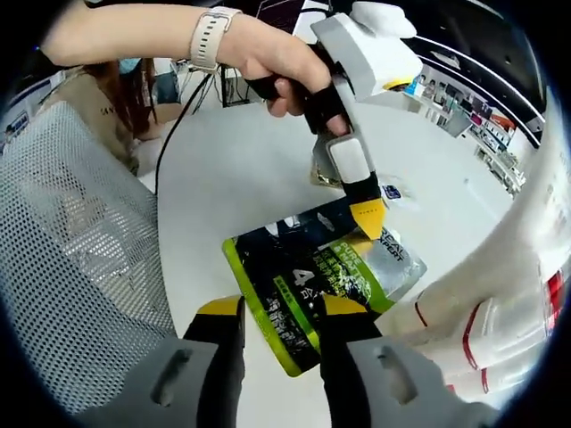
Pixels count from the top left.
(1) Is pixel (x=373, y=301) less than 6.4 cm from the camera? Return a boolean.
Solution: false
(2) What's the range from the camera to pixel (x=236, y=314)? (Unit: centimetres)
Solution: 8.6 cm
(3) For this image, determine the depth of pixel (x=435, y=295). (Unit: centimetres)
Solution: 7.6 cm
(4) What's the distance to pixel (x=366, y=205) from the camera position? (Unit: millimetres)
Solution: 131 mm
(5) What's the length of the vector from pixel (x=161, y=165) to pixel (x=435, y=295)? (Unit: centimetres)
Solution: 32.0 cm
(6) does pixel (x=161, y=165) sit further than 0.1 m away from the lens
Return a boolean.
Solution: true
